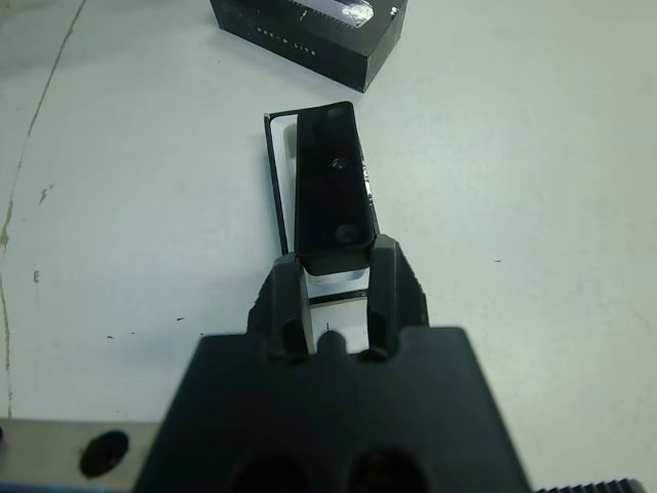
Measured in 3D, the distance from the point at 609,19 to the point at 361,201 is 26.5 centimeters.
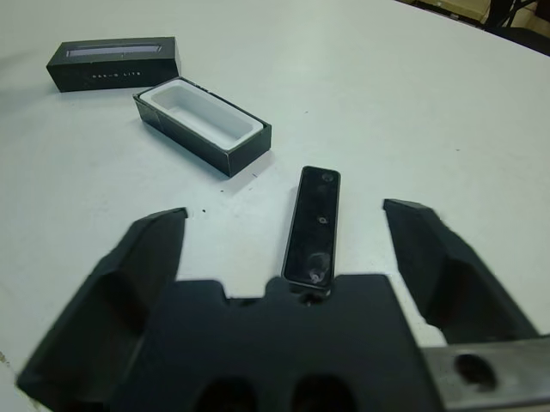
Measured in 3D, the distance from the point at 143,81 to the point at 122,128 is 6.8 centimeters.
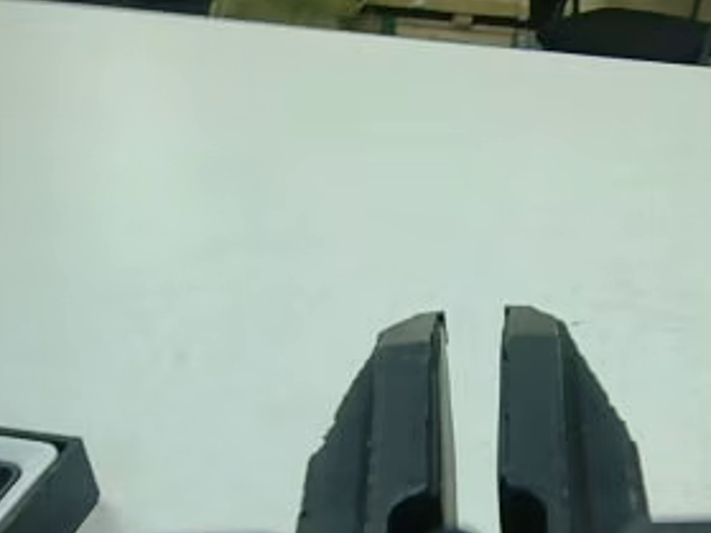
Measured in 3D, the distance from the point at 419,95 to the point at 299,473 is 36.6 centimeters.
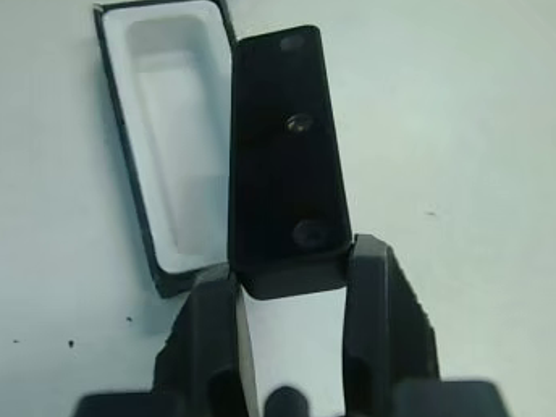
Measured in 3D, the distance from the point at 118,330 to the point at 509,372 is 14.9 centimeters.
